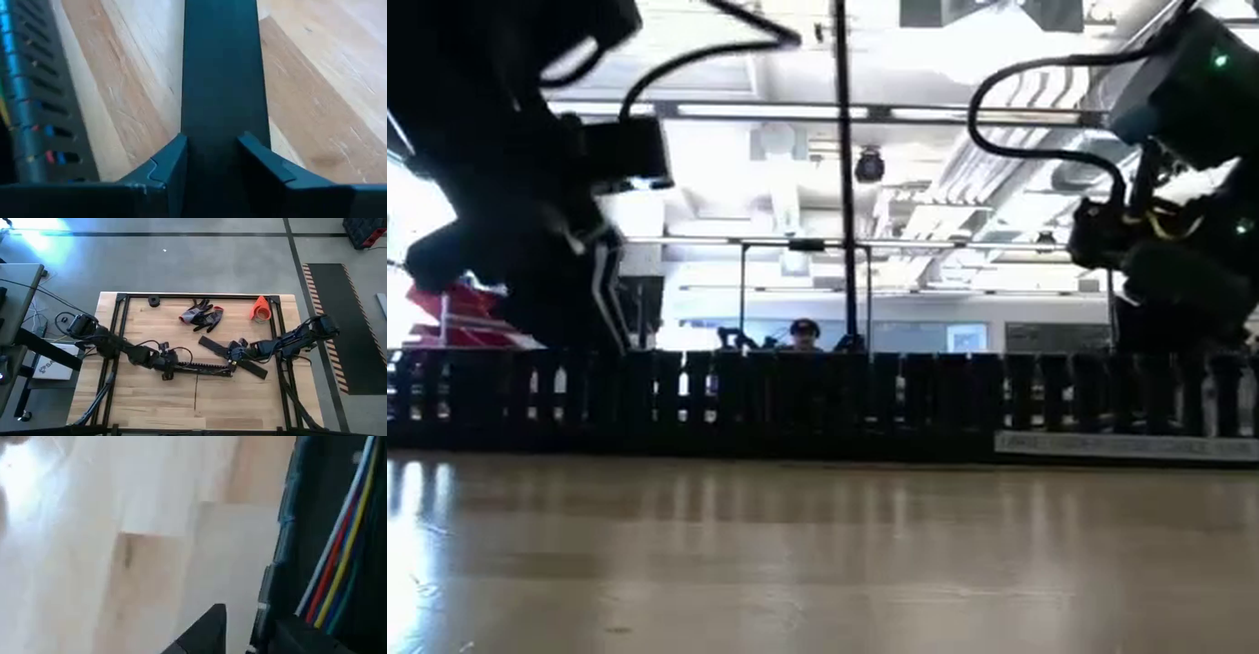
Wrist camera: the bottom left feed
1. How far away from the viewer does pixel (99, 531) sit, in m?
0.174 meters.
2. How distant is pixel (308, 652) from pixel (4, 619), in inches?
6.9 inches.
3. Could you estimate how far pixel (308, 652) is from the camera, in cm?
6.6 centimeters.
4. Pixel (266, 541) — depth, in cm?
14.3 centimeters.
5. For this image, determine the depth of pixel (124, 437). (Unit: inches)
7.3 inches.
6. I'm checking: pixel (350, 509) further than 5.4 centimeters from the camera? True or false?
True.
